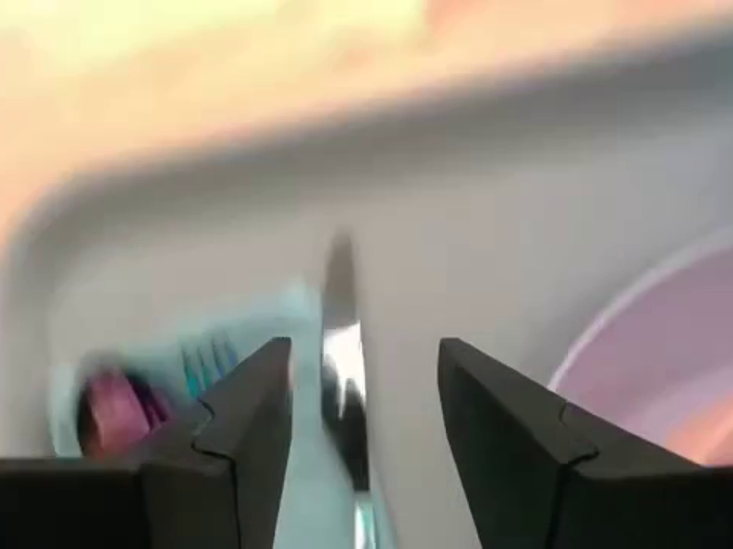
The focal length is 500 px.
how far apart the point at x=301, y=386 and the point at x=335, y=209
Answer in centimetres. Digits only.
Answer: 7.9
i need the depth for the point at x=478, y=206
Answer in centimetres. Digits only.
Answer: 22.4
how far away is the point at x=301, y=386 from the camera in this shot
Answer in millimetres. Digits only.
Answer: 210
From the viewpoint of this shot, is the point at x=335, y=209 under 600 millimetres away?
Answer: yes
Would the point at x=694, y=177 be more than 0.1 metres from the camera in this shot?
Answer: yes
